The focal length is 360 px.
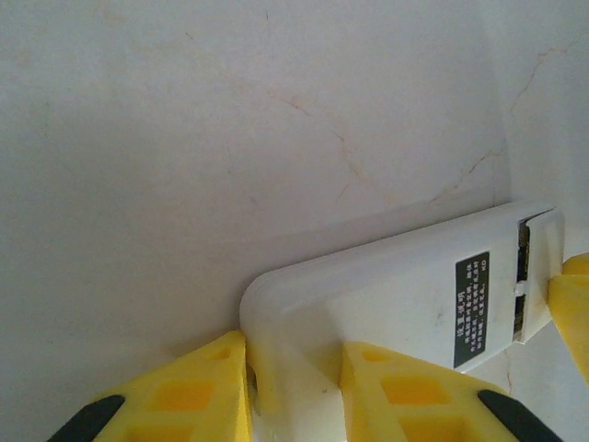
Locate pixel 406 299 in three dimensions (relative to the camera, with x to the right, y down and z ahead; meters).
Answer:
(0.033, 0.023, 0.106)

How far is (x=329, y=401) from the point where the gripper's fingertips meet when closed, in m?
0.016

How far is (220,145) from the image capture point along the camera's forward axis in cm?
8.5

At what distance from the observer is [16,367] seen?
0.230 ft

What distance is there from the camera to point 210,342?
0.091 m

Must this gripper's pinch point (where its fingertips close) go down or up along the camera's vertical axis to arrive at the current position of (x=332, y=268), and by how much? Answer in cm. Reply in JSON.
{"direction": "up", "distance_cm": 2.2}

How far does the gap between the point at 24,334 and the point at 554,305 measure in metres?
0.175

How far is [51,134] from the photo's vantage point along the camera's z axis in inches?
2.68

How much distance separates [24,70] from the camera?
65mm

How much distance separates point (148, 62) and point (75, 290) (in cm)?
5.0

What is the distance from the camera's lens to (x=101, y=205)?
0.074m

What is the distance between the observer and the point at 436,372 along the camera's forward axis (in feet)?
0.231

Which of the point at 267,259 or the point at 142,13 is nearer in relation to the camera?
the point at 142,13

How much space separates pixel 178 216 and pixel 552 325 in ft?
0.649

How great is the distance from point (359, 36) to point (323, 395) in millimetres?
98

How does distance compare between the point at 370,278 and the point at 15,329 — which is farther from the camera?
the point at 370,278

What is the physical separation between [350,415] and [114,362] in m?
0.053

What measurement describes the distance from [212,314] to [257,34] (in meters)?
0.069

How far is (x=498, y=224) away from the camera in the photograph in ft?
0.419

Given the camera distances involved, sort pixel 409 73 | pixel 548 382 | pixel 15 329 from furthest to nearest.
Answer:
pixel 548 382 → pixel 409 73 → pixel 15 329

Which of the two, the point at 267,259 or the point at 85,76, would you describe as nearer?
the point at 85,76

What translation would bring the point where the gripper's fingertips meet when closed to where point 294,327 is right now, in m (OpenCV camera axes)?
(-0.002, -0.009, -0.006)

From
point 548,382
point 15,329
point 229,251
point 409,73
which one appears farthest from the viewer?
point 548,382

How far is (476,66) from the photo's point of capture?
0.420ft

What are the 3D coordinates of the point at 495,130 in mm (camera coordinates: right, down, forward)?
(78, -35, 139)

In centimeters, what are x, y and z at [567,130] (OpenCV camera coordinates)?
(12.6, -4.2, 16.6)

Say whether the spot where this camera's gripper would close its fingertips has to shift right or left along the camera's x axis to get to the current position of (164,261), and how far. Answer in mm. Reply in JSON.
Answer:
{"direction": "left", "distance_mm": 31}
